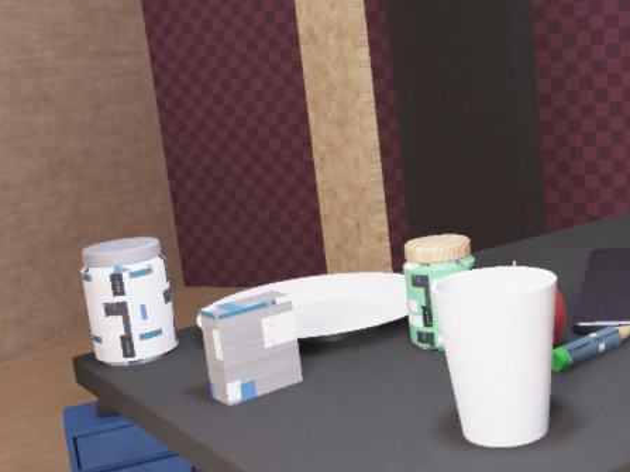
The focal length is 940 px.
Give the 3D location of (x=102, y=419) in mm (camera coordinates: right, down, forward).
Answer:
(-417, 363, 1913)

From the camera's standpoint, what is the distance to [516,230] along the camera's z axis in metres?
2.008

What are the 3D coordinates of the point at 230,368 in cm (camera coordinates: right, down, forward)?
(-6.9, 11.0, 78.7)

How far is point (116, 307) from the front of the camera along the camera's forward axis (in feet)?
3.051

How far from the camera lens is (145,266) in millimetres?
934

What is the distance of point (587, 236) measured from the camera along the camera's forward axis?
1279mm

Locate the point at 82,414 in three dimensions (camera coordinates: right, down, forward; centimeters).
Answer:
(-46.4, 36.1, 195.4)

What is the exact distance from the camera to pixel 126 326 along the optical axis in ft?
3.061

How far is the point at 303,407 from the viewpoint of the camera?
0.763 metres

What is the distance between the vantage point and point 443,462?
2.046 ft

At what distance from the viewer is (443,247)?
0.841 m

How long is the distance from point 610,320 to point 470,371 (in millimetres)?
274

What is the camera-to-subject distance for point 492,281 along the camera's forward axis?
0.684m

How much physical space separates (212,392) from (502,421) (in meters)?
0.283
